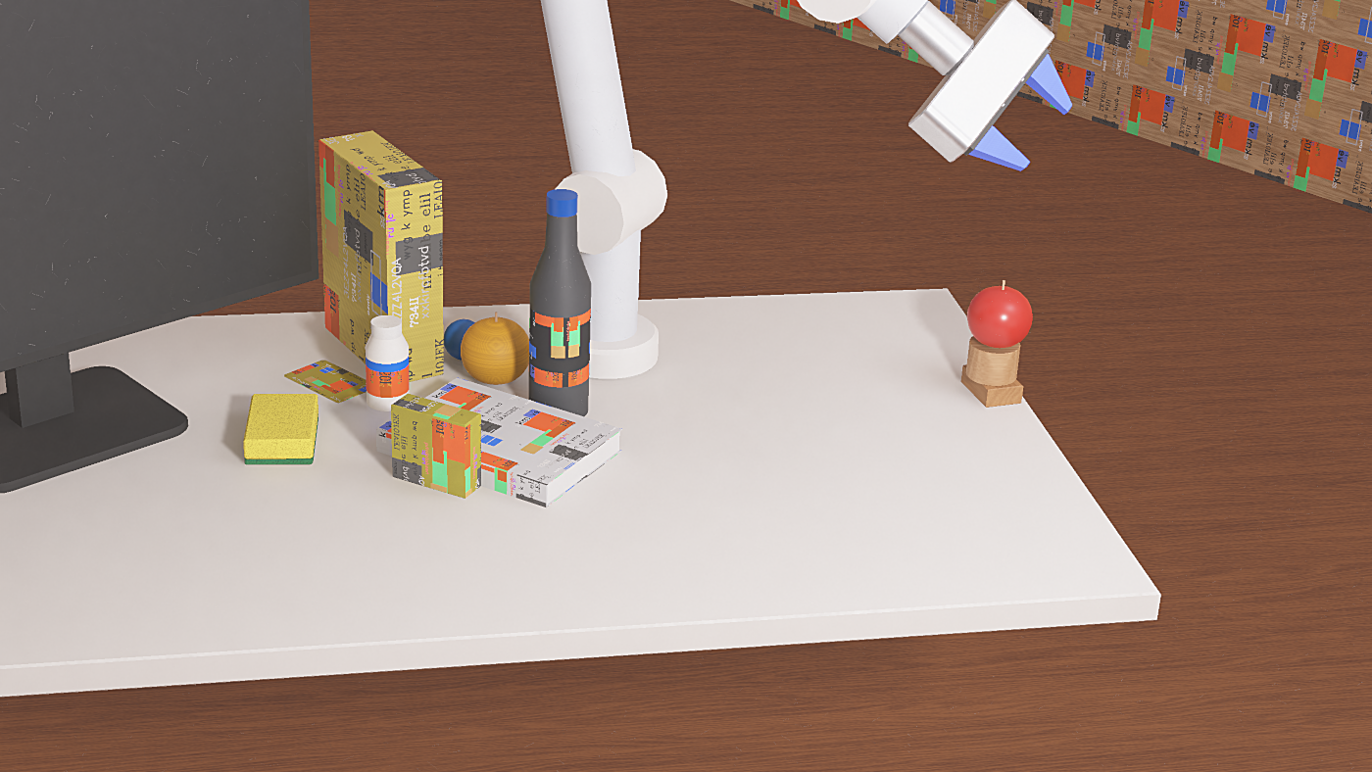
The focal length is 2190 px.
**Question:** 5 ft — is the card at pixel 329,380 closer than that to the camera? Reply YES or NO.
**Answer:** NO.

**Question:** how far is the card at pixel 329,380 from the box at pixel 381,247 in real life
**Answer:** About 0.5 ft.

**Question:** How far does the box at pixel 381,247 lie from the point of view of this shot?
**Answer:** About 7.1 ft.

**Question:** Depth estimate for the bottle at pixel 386,363, please.
**Answer:** About 7.1 ft.

